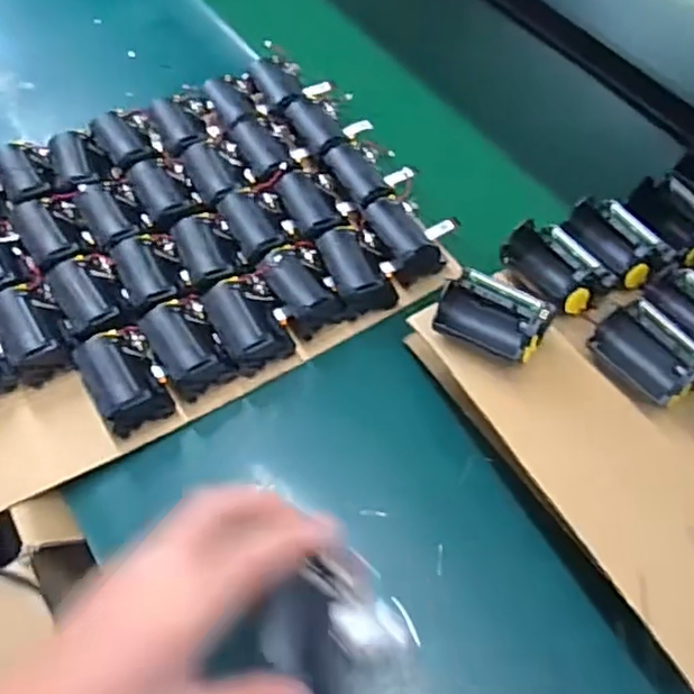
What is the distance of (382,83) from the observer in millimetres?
718

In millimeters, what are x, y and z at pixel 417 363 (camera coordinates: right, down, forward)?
(54, 13, 526)

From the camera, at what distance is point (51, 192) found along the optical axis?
568 millimetres

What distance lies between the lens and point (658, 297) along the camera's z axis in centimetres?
49.5

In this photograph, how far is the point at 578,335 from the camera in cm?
49.0

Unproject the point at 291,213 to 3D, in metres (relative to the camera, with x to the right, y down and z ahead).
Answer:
(-0.046, -0.111, 0.569)

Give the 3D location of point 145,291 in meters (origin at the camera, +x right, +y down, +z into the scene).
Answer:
(-0.153, -0.042, 0.518)

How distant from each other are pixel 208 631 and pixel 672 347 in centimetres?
34.3

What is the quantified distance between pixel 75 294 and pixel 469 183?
1.237 feet

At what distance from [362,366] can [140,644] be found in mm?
279

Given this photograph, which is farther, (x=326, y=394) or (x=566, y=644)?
(x=326, y=394)

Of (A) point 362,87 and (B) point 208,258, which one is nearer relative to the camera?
(B) point 208,258

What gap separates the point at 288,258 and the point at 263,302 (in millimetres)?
39

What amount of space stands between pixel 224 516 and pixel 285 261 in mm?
247

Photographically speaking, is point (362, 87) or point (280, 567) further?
point (362, 87)

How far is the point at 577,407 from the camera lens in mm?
458

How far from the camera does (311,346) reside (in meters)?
0.54

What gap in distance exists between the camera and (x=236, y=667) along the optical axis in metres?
0.31

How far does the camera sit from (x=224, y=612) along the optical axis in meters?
0.32

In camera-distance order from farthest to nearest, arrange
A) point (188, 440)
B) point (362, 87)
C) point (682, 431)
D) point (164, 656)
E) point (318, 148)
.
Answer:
point (362, 87)
point (318, 148)
point (188, 440)
point (682, 431)
point (164, 656)

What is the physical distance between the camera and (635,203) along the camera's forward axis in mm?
536

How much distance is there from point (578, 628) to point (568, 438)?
0.413ft

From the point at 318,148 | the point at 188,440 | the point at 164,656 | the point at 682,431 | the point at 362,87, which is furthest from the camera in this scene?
the point at 362,87
